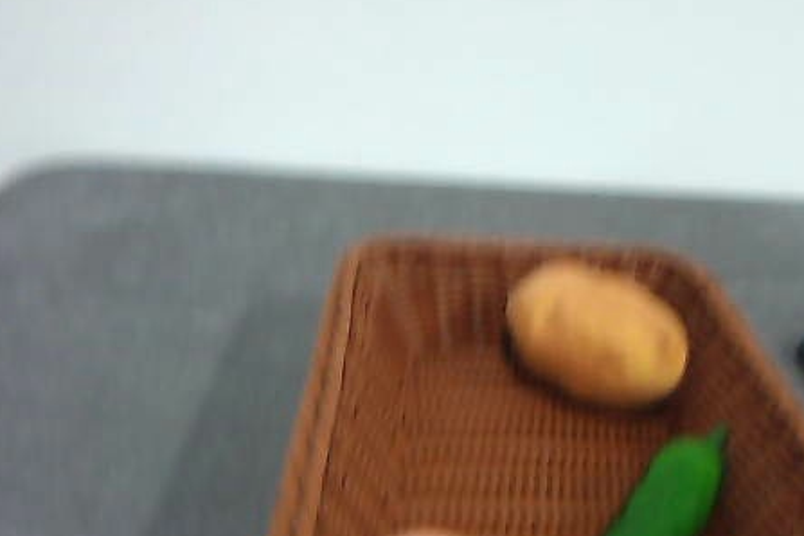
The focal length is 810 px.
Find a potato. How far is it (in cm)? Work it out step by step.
Position in the image: (590, 331)
Edges: (508, 310), (686, 361)
Size in pixels = sqrt((686 - 508)^2 + (361 - 310)^2) = 185 px
True size: about 9.0 cm
Depth = focal length * true size / size in pixels = 810 * 9.0 / 185 = 39.4 cm
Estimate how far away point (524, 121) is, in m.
0.700
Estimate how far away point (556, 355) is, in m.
0.386
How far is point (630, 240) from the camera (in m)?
0.645
